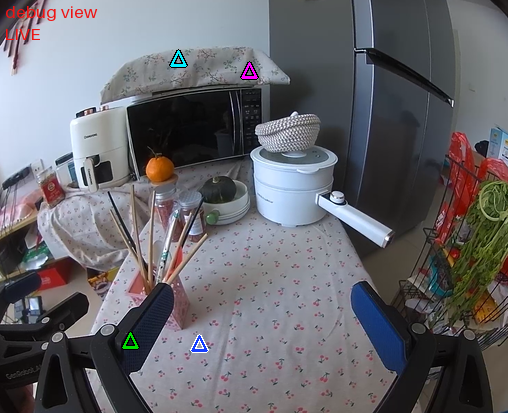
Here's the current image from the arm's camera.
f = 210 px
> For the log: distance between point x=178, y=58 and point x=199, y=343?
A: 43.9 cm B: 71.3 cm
B
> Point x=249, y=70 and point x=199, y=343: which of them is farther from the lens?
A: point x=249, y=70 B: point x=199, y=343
A
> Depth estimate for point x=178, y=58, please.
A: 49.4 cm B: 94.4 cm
A
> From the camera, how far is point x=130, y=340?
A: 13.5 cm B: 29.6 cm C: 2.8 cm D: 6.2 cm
D
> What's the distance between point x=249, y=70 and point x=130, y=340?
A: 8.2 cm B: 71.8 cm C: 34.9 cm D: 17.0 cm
B
